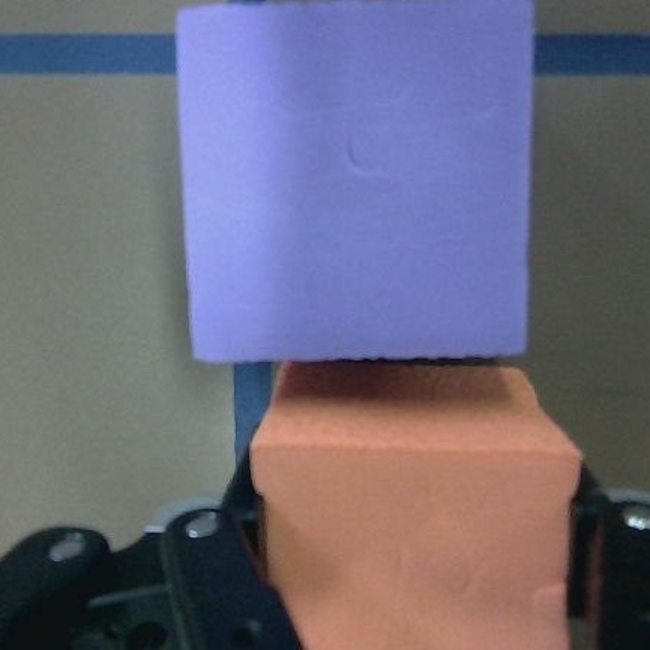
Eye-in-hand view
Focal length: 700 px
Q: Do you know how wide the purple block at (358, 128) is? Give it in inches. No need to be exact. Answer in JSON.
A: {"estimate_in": 2}
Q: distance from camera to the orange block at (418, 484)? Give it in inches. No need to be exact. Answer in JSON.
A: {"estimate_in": 5}
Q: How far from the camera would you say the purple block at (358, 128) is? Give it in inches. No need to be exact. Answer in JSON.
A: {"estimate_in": 5}
